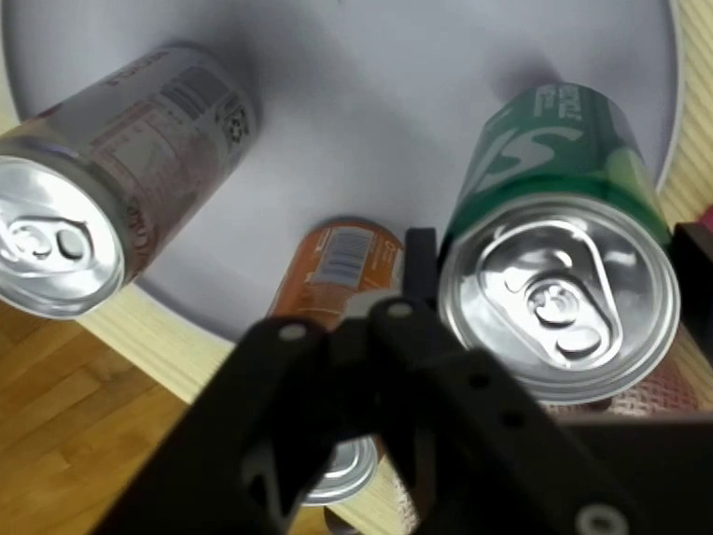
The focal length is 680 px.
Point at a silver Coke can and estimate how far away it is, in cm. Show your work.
Pixel: (136, 153)
Endpoints: (48, 111), (162, 249)
Size in pixels = sqrt((162 - 48)^2 + (249 - 111)^2) = 179 px
Actual size ≈ 5.2 cm
Distance from the camera = focal length * actual size / size in pixels = 680 * 5.2 / 179 = 19.8 cm
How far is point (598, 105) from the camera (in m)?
0.199
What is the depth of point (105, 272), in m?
0.198
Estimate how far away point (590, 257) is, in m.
0.150
